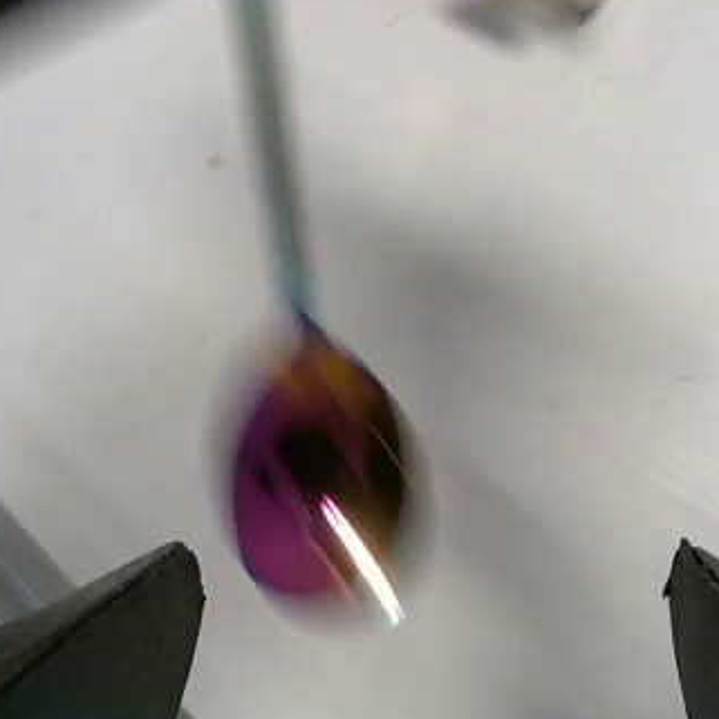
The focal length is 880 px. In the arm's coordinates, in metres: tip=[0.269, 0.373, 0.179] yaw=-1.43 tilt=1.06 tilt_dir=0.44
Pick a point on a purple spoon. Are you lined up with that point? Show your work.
Purple spoon: at (316, 482)
Where the gripper would land if it went straight down: (675, 563)
Error right in the image ≈ -0.029 m
Error up in the image ≈ 0.015 m
Image right, in the arm's axes = (cos(yaw), sin(yaw)) = (cos(-1.43), sin(-1.43)) = (0.140, -0.990)
Image up, in the arm's axes = (-sin(yaw), cos(yaw)) = (0.990, 0.140)
Move = error right * image right + error up * image up = -0.029 * (0.140, -0.990) + 0.015 * (0.990, 0.140) = (0.011, 0.031) m
Target = tip + move = (0.269, 0.373) + (0.011, 0.031) = (0.280, 0.404) m
Length of the move = sqrt(0.011^2 + 0.031^2) = 0.033 m
Lined up (within 0.02 m)? 0.033 >= 0.02, so no
